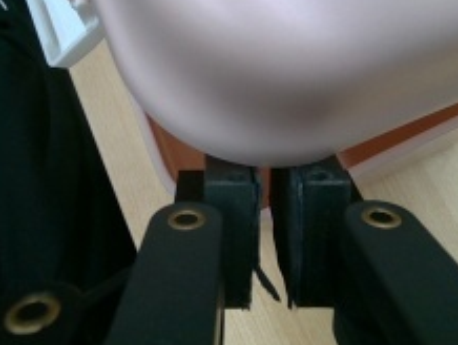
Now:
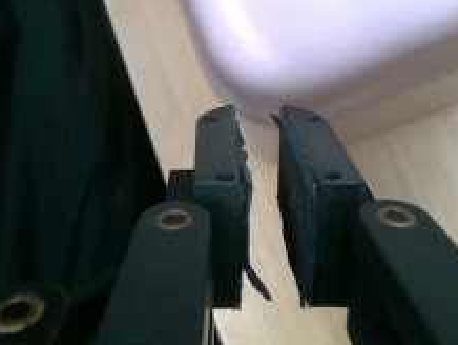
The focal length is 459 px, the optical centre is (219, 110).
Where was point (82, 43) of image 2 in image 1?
[50, 118]
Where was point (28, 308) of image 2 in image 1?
on the gripper
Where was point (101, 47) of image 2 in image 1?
[69, 121]
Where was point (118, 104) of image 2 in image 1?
[88, 178]
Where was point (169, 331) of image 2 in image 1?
on the gripper
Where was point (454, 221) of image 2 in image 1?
hidden
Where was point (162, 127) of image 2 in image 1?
[134, 199]
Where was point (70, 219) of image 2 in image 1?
hidden
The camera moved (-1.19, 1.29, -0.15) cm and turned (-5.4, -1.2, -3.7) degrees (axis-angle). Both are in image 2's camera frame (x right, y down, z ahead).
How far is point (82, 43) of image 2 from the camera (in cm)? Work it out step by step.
Same point in image 1: (50, 118)
Lens distortion: small
With the camera's turn undone = (50, 118) rotated by (5.4, 1.2, 3.7) degrees = (61, 64)
Disparity in x = 61 − 82 = -21 px
Pixels from centre = 61 − 219 = -158 px
Depth = (focal length × move right − pixels from centre × move ahead) ÷ disparity = (459 × (-1.19) − (-158) × (-0.15)) ÷ (-21) = (-546.21 − 23.7) ÷ (-21) = -569.91 ÷ (-21) = 27.1 cm
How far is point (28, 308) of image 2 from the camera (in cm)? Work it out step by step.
Same point in image 1: it moves with the camera, so can't triangulate
Depth ≈ 5.8 cm
